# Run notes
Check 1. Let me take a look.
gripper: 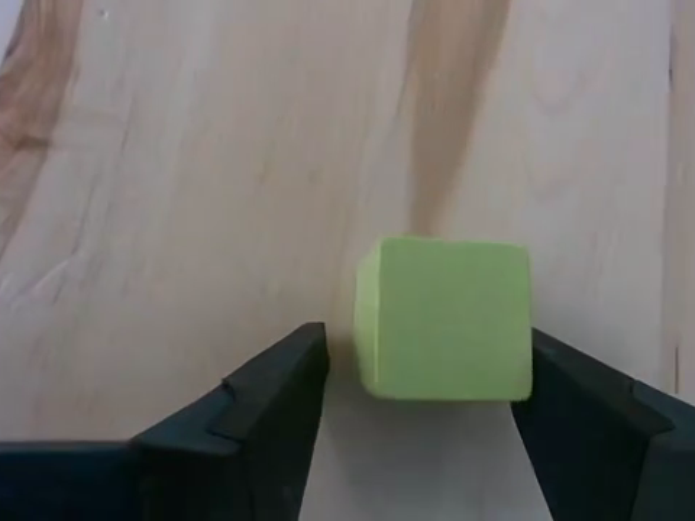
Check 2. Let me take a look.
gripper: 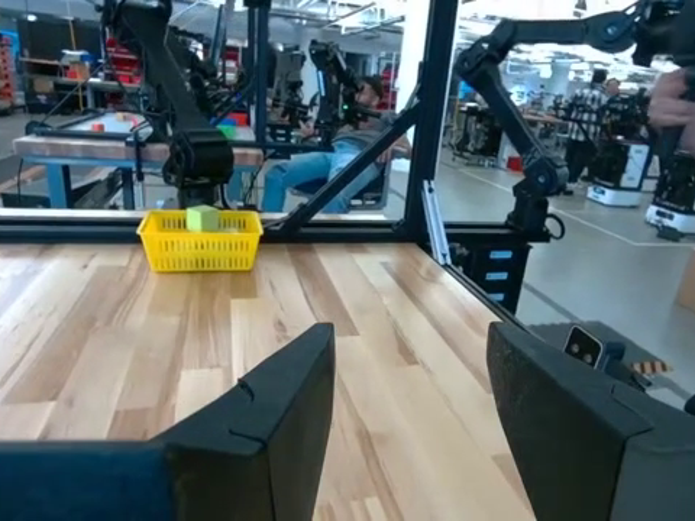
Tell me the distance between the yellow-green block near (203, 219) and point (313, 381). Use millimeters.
597mm
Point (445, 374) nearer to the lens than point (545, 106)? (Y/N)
Y
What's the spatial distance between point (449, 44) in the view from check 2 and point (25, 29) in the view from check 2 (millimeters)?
4404mm
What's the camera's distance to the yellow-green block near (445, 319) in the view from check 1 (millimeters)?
84mm
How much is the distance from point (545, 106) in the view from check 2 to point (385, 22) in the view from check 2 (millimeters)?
1965mm
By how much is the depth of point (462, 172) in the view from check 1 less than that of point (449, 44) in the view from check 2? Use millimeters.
585mm
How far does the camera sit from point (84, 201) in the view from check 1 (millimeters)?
112mm
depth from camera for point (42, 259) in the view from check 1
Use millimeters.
109mm
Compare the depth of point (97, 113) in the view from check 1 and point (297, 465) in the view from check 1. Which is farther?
point (97, 113) in the view from check 1
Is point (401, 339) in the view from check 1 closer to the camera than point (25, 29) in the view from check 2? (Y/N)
Y
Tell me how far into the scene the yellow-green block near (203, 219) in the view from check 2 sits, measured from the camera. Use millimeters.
642mm
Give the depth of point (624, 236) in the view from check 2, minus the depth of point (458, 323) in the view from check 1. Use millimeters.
4397mm
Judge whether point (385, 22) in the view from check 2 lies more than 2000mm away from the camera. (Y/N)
Y
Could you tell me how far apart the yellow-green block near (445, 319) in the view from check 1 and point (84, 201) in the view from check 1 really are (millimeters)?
87mm
